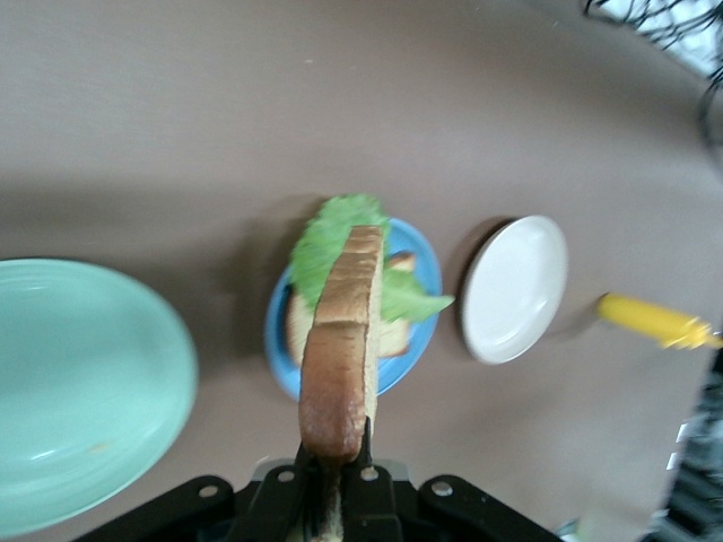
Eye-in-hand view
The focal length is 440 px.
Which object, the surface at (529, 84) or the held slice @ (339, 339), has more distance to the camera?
surface at (529, 84)
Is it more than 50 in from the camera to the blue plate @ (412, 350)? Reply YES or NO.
NO
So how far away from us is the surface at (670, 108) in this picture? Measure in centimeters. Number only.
68.2
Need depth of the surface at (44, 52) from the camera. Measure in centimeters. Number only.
27.6
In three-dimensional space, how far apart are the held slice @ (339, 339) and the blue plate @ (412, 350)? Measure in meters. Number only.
0.371
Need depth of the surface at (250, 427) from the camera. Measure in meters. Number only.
0.425
